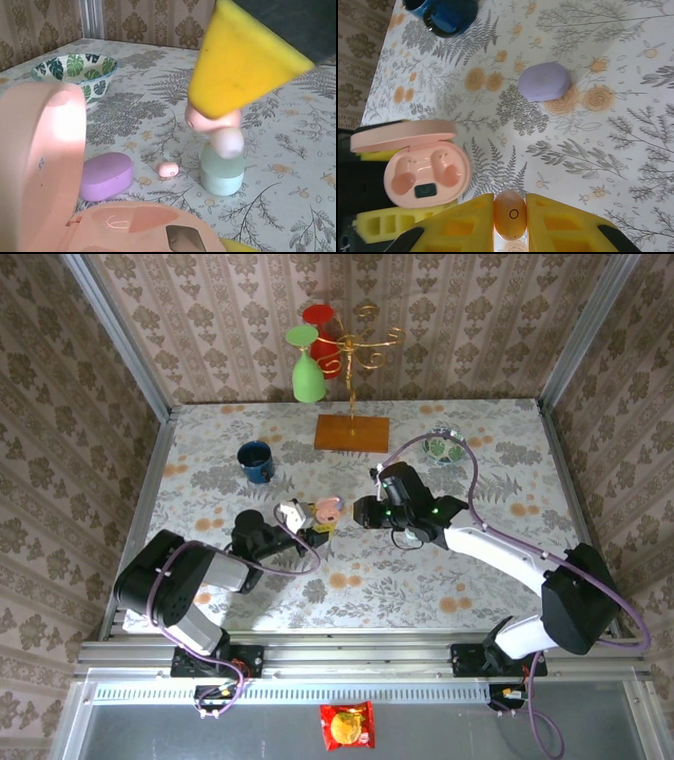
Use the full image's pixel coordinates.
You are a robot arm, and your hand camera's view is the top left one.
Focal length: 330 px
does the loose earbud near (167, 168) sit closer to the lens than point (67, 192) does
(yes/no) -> no
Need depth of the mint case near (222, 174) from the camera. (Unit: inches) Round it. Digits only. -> 12
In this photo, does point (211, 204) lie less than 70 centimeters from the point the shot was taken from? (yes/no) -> yes
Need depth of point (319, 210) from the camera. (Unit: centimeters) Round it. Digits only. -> 29
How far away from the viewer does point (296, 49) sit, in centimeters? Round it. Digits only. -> 10
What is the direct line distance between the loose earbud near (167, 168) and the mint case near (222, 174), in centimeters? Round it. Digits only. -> 6
